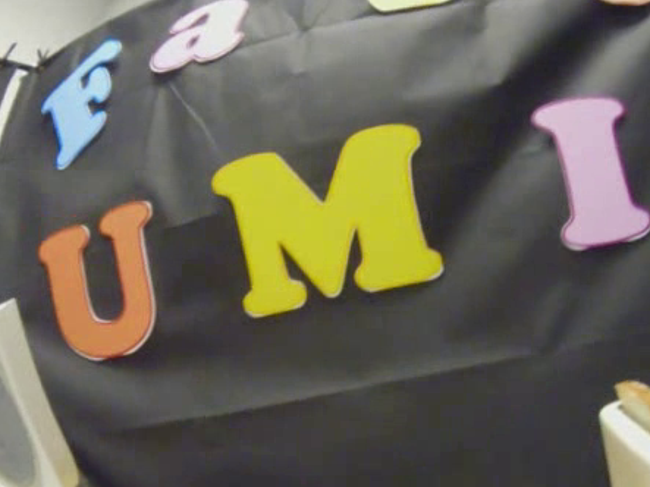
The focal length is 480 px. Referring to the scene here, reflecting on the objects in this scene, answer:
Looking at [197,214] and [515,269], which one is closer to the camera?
[515,269]

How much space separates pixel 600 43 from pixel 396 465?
96.2 centimetres

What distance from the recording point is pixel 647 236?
626 mm

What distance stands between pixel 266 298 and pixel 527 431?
52.5 centimetres

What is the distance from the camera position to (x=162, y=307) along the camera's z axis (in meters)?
0.878

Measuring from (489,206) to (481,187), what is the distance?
1.55 inches

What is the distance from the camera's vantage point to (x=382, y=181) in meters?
0.801

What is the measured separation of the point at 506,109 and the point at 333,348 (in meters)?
0.553

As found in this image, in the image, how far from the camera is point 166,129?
0.931 metres

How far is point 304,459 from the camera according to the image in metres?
0.785

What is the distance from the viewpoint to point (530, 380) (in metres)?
0.671

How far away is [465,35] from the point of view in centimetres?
79.7

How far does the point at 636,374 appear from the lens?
59.6cm

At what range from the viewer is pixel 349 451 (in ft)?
2.498

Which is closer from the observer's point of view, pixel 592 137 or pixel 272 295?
pixel 592 137

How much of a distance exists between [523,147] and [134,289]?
0.777 metres

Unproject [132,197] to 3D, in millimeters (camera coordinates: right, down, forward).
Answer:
(-410, -123, 914)

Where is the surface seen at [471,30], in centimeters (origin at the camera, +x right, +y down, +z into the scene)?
(22.7, -47.5, 79.6)

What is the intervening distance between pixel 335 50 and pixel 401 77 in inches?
6.31

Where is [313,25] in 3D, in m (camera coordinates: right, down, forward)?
(-0.075, -0.513, 0.897)

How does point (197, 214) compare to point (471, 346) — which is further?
point (197, 214)
